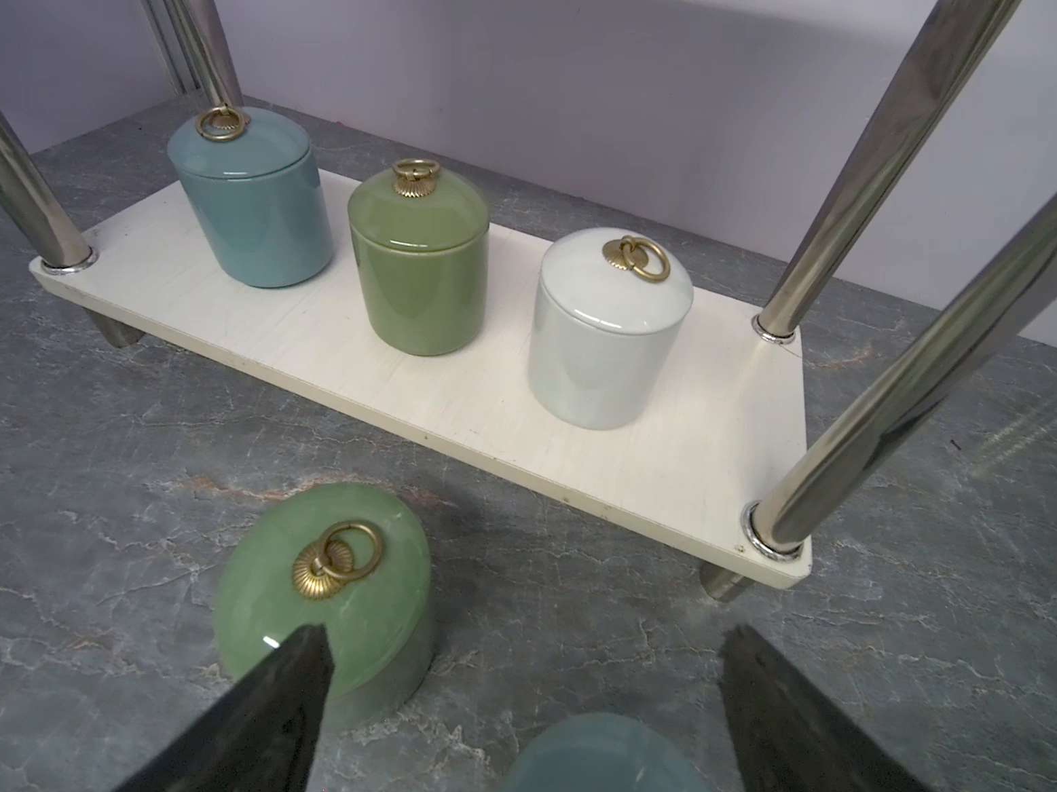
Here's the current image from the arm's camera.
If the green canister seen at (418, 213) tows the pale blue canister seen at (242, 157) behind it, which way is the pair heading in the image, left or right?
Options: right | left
right
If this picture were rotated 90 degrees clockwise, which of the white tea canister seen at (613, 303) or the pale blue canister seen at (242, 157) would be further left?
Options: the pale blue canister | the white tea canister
the white tea canister
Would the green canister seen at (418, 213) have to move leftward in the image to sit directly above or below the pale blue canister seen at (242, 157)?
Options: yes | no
yes
